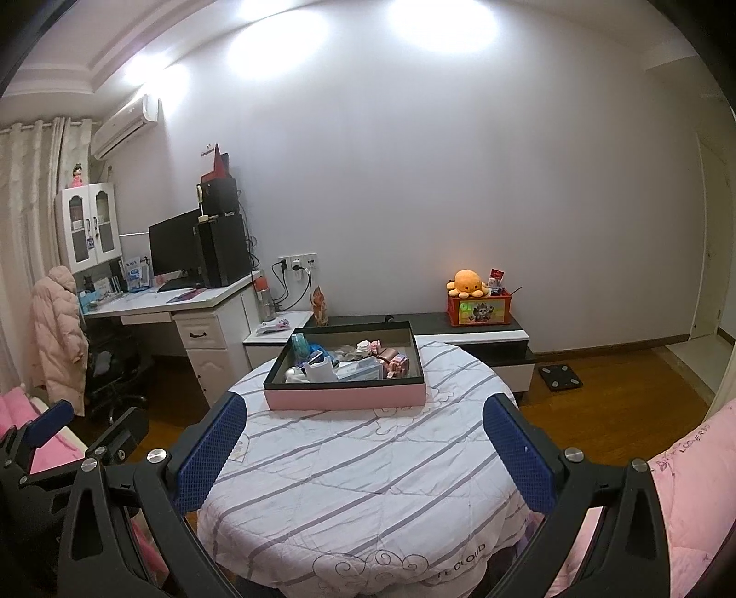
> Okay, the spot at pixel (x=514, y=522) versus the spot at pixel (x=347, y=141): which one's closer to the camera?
The spot at pixel (x=514, y=522).
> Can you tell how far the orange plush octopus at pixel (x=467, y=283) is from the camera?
1.33 meters.
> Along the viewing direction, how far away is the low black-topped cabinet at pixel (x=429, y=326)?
1.44 meters.
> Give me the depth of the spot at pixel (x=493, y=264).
1.47 meters.
